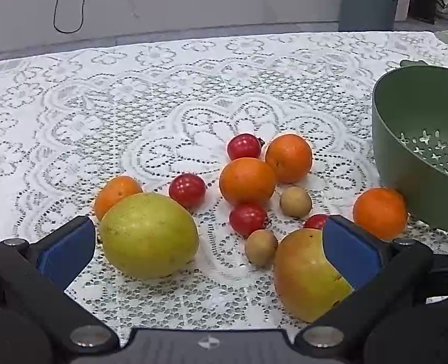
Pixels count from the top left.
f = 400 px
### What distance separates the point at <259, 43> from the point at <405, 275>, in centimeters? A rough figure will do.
About 55 centimeters

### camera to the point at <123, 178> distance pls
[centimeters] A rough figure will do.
About 32 centimeters

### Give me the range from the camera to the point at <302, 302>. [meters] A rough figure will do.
About 0.24 meters

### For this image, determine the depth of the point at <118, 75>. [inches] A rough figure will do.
About 20 inches

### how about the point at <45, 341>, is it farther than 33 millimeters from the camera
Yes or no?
Yes

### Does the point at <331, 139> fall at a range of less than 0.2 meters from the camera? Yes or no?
No

